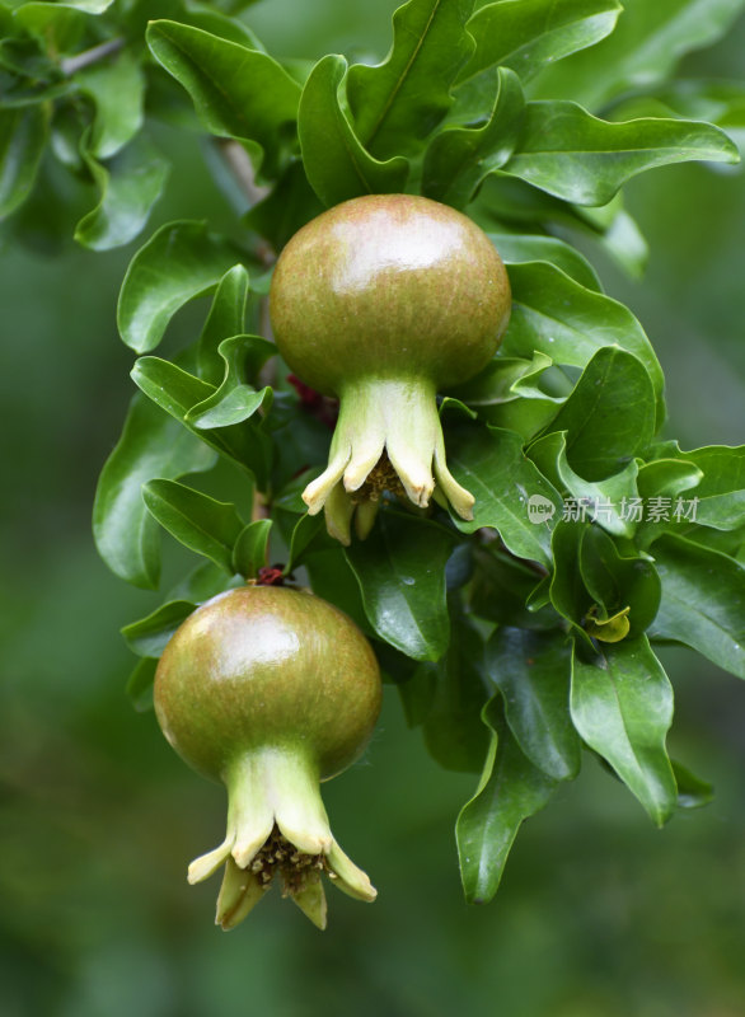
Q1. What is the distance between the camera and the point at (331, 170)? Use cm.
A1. 31.2

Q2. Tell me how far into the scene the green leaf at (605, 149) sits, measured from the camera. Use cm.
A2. 32.4

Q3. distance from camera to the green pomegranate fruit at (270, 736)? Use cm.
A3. 28.8

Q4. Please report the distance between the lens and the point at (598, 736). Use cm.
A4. 27.6

